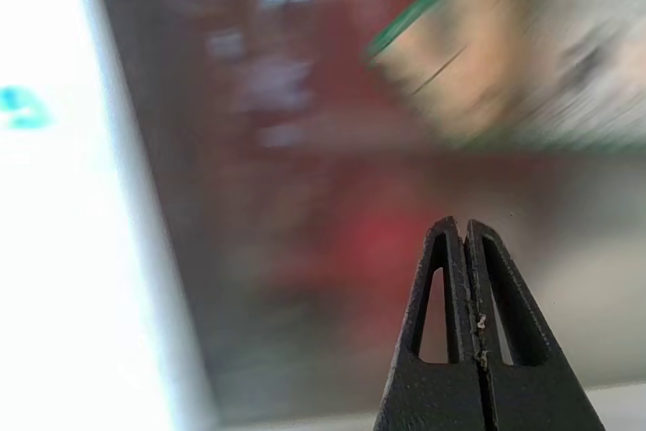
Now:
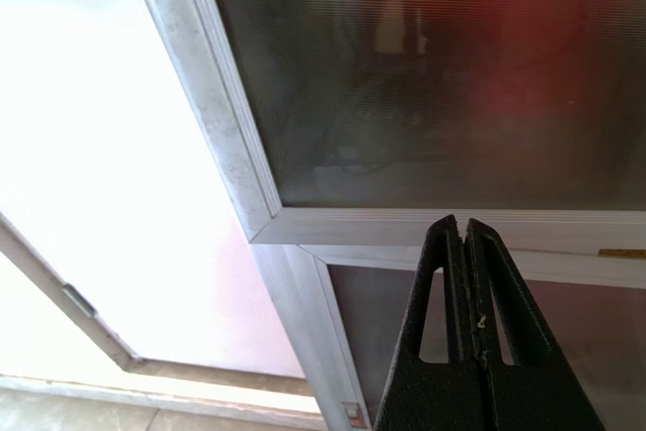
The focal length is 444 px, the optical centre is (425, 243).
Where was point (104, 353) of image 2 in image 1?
out of view
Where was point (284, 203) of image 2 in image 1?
[219, 422]
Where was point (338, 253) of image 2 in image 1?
out of view
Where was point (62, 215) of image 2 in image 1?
out of view
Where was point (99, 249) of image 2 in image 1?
out of view
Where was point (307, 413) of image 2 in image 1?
out of view
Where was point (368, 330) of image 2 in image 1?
out of view
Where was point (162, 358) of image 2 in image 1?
out of view
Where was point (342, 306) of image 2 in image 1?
out of view
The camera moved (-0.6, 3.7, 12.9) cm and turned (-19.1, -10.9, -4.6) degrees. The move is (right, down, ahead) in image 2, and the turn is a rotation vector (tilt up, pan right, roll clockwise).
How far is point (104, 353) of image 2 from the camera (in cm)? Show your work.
In image 1: out of view, so can't triangulate
Depth ≈ 103.9 cm
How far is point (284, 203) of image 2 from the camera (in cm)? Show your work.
In image 1: (219, 422)
Lens distortion: small
Without the rotation = (219, 422) rotated by (19.1, 10.9, 4.6) degrees = (318, 248)
Shift in y = 248 - 203 = 45 px
Pixels from centre = 248 - 243 = 5 px
Depth = (focal length × move down - pixels from centre × move ahead) / shift = (444 × 3.7 - 5 × 12.9) / 45 = (1642.8 - 64.5) / 45 = 1578.3 / 45 = 35.1 cm
